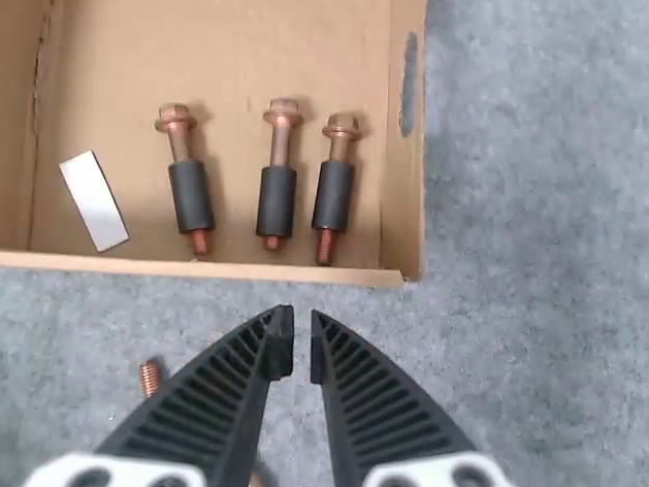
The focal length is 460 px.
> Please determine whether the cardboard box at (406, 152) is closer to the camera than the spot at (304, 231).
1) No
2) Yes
2)
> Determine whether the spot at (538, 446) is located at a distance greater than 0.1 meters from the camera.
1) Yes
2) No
1)
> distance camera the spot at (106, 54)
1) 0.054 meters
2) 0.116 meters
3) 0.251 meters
3)
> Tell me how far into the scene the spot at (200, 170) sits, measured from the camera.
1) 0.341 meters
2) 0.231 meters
2)
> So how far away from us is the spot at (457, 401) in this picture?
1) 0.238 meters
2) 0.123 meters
1)
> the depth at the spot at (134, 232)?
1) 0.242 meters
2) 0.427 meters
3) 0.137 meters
1)
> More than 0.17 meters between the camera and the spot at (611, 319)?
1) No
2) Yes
2)
